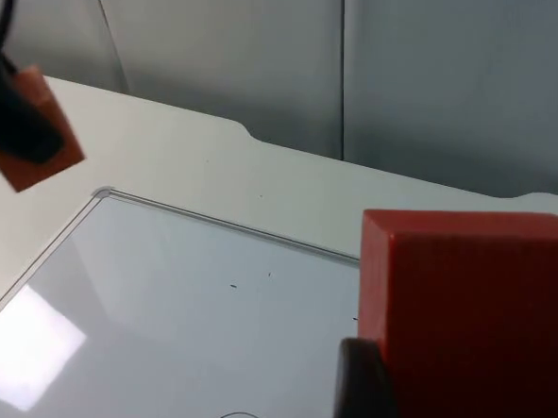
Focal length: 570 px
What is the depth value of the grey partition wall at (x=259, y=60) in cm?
Around 81.1 cm.
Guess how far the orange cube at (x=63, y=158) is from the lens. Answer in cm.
Around 36.9 cm.
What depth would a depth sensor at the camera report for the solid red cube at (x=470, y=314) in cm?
Around 9.9 cm.
